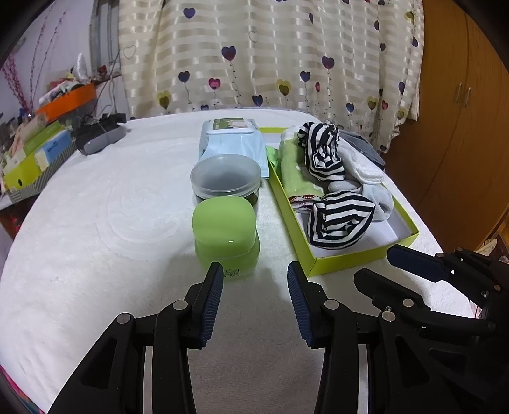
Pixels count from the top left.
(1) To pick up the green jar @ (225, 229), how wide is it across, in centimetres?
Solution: ~4.6cm.
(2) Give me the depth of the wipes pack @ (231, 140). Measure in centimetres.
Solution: ~23.1cm.
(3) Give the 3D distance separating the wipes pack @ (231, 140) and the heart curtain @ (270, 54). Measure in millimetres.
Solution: ~621mm.
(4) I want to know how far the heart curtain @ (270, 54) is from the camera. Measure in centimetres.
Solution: ~55.7cm.
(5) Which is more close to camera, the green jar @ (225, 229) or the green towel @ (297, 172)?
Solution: The green jar.
